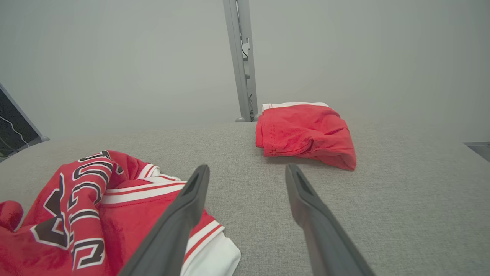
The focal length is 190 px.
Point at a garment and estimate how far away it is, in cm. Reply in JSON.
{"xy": [301, 130], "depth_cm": 27.9}
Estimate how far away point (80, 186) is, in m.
0.17
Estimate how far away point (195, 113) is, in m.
0.73
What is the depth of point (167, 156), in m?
0.34
